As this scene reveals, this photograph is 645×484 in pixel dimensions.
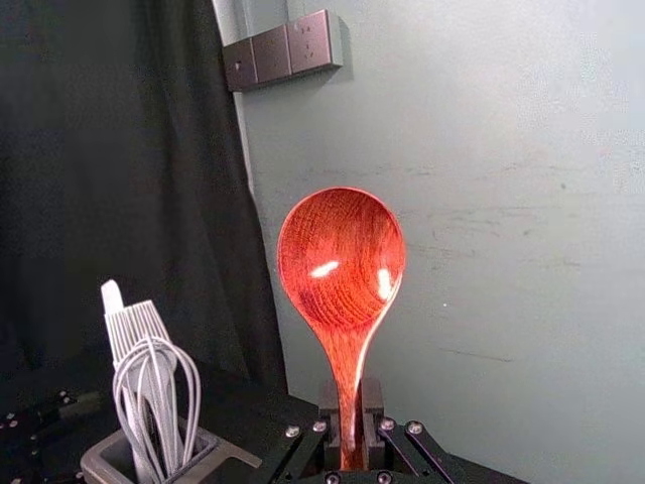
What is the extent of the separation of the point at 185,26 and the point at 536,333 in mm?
844

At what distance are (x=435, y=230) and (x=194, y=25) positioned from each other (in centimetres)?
61.0

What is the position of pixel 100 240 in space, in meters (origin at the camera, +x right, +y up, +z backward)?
(-0.421, 0.005, -0.749)

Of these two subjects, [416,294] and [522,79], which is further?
[416,294]

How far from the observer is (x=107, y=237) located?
75.6 cm

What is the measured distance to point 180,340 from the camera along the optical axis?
878mm

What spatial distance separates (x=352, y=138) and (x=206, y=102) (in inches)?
12.56

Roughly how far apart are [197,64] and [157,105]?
115mm

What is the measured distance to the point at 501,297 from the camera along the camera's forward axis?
654 mm

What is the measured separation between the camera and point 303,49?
0.695 meters

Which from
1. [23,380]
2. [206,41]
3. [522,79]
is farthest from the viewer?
[206,41]

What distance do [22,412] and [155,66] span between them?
642 mm

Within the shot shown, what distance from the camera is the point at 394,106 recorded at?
676mm

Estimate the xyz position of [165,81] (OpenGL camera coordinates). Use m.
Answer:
(-0.308, 0.320, -0.779)

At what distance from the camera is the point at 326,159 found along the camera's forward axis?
0.785 m

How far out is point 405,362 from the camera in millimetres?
797

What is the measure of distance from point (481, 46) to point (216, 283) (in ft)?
2.284

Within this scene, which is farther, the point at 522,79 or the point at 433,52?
the point at 433,52

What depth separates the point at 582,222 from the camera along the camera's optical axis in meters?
0.560

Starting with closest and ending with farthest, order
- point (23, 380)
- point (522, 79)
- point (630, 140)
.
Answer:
point (630, 140)
point (522, 79)
point (23, 380)

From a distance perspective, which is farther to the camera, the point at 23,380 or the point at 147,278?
the point at 147,278

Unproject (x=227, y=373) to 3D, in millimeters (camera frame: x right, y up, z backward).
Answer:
(-154, -213, -646)

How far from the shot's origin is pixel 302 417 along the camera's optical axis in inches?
20.53
